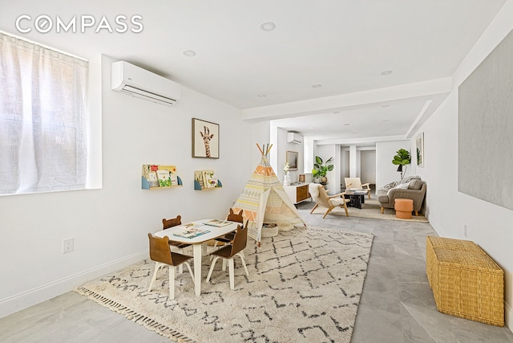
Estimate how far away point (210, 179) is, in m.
4.129
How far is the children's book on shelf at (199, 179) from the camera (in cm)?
398.6
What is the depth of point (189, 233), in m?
2.568
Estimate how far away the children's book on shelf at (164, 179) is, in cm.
330.7
